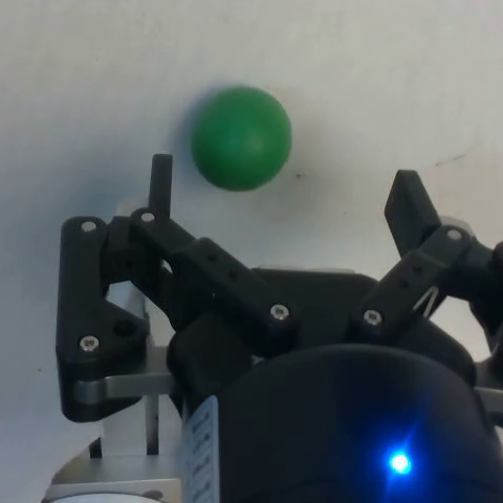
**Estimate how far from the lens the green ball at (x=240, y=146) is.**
Depth: 25.3 cm.

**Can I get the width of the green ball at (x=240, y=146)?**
About 4.1 cm.

